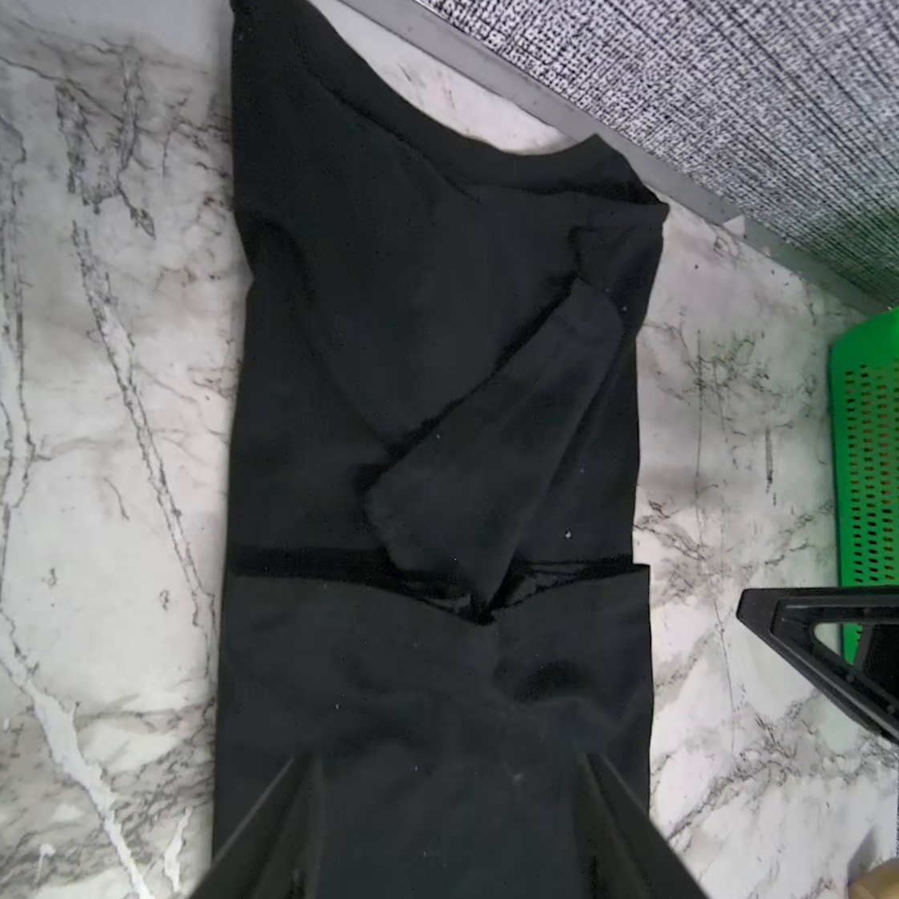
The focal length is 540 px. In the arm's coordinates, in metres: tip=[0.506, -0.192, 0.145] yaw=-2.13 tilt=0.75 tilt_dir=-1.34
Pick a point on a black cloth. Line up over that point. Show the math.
Black cloth: pixel (437, 605)
Spot straight below the gripper: (253, 627)
Offset right in the image: about 0.078 m
Offset up in the image: about -0.001 m
Image right, in the arm's axes = (cos(yaw), sin(yaw)) = (cos(-2.13), sin(-2.13)) = (-0.531, -0.848)
Image up, in the arm's axes = (-sin(yaw), cos(yaw)) = (0.848, -0.531)
Move = offset right * image right + offset up * image up = 0.078 * (-0.531, -0.848) + (-0.001) * (0.848, -0.531) = (-0.042, -0.066) m
Target = tip + move = (0.506, -0.192) + (-0.042, -0.066) = (0.464, -0.258) m
Length of the move = sqrt((-0.042)^2 + (-0.066)^2) = 0.078 m
Lined up already (within 0.02 m)? 0.078 >= 0.02, so no
